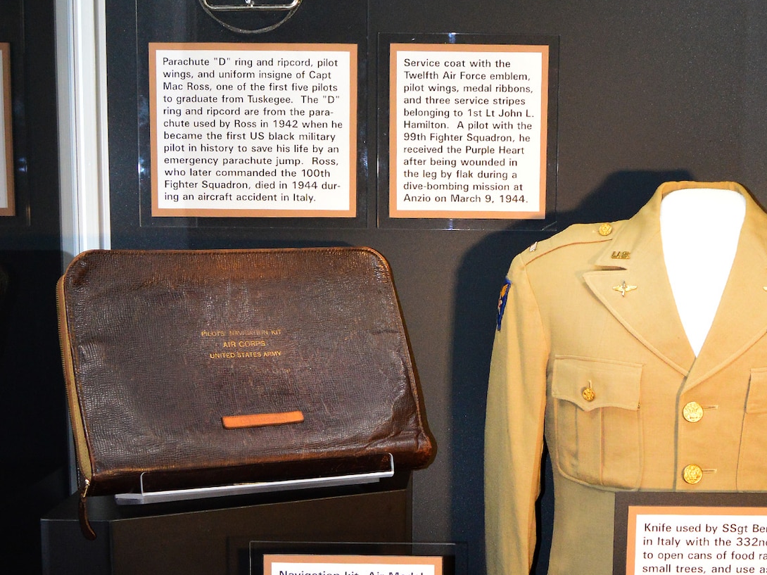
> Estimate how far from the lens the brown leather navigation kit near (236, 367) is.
173 centimetres
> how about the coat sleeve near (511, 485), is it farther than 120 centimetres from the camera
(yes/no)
yes
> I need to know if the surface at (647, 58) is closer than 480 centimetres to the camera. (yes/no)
yes
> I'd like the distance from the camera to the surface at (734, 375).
175 centimetres
